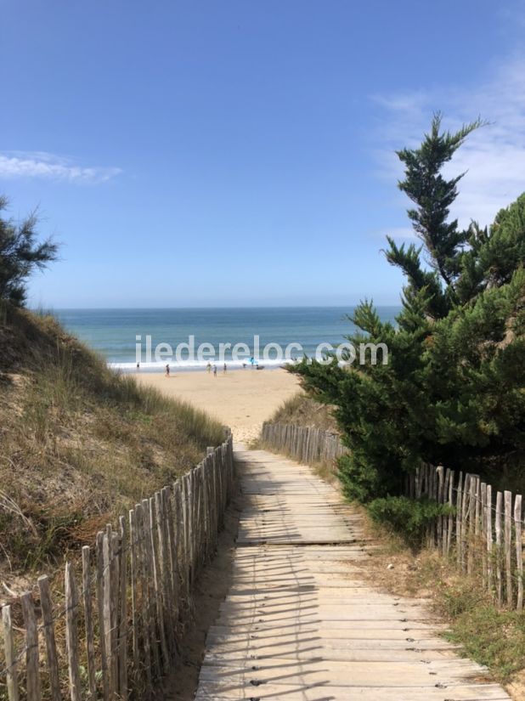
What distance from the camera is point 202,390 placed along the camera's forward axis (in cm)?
3444

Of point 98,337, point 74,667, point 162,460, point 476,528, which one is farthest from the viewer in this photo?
point 98,337

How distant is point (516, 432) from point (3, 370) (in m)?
6.40

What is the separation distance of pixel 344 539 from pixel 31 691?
4750 mm

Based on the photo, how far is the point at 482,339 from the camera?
566 cm

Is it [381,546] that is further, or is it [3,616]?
[381,546]

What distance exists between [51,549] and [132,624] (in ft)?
4.07

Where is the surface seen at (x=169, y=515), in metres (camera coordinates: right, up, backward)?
(-0.69, -1.22, -4.11)

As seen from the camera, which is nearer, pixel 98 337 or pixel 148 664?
pixel 148 664

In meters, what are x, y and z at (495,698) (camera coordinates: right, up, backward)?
(1.28, -1.92, -3.06)

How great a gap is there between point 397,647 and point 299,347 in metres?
55.4

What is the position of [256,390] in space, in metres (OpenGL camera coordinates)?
(-0.40, -2.53, -35.12)

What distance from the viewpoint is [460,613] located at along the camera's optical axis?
13.8 feet

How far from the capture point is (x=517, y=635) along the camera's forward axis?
3629mm

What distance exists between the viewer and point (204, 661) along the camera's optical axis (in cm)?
363

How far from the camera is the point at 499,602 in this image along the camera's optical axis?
13.3 feet

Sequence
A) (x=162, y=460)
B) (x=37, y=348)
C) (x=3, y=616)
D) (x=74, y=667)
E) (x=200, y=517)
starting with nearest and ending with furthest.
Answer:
(x=3, y=616) < (x=74, y=667) < (x=200, y=517) < (x=162, y=460) < (x=37, y=348)

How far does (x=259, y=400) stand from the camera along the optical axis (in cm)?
3103

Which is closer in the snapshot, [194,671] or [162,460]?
[194,671]

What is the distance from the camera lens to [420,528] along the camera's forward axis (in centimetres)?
572

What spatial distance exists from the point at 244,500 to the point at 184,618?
4612 millimetres

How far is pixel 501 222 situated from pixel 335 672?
23.0ft

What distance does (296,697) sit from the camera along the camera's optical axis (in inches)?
123
